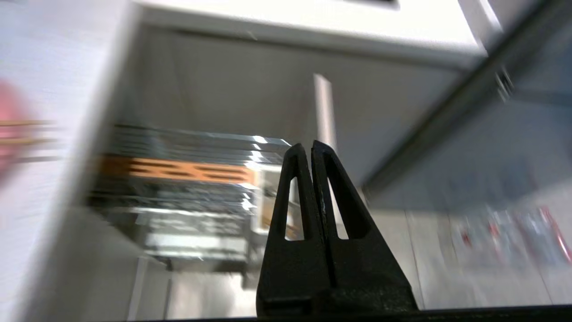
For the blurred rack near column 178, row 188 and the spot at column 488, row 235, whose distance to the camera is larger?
spot at column 488, row 235
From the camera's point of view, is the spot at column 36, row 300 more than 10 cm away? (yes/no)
yes
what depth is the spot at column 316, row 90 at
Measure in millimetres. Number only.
580
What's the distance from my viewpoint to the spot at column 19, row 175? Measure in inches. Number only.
13.6
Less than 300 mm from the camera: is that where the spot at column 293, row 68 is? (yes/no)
no
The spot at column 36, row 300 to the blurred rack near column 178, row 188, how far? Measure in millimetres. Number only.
394
